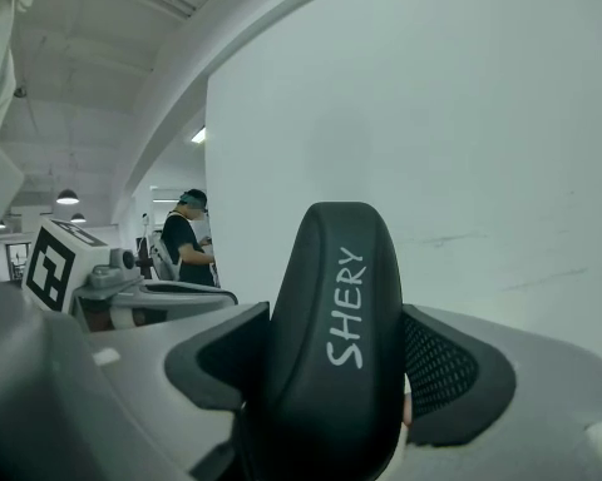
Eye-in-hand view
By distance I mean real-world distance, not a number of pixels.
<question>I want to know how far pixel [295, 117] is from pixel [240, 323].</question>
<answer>It comes to 0.649 meters.</answer>
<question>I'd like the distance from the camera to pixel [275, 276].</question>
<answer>Around 0.704 meters.</answer>
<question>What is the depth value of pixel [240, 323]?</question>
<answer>Close to 0.074 meters.</answer>
